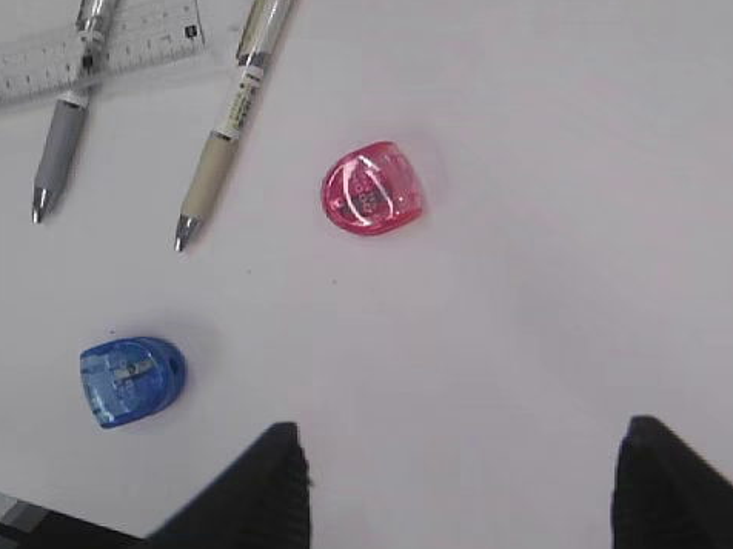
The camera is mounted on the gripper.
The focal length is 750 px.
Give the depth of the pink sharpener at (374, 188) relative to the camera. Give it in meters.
0.324 m

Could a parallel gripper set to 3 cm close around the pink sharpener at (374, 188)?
nope

